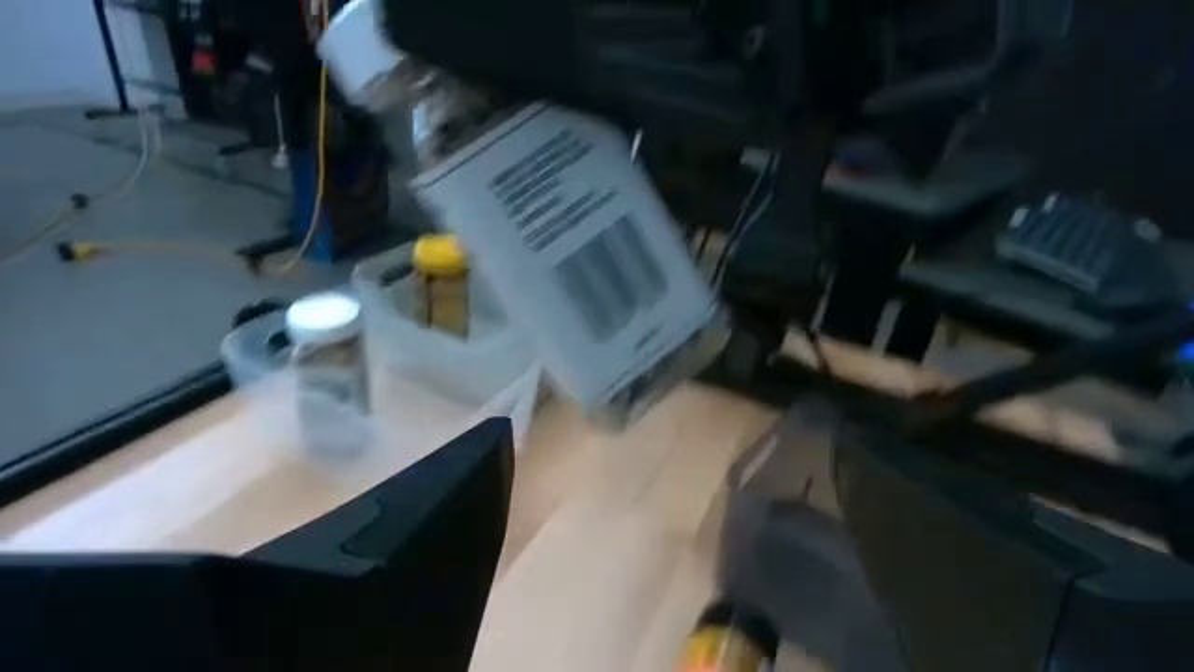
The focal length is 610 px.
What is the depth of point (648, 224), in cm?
13.4
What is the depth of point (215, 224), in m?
3.34
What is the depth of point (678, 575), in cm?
39.3
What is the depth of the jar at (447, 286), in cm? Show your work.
Real size ≈ 4.5 cm
Edge pixels: (416, 288), (466, 285)
Size in the image = √((466 − 416)² + (288 − 285)²) = 50 px
Distance from the camera = focal length × real size / size in the image = 610 × 4.5 / 50 = 54.9 cm
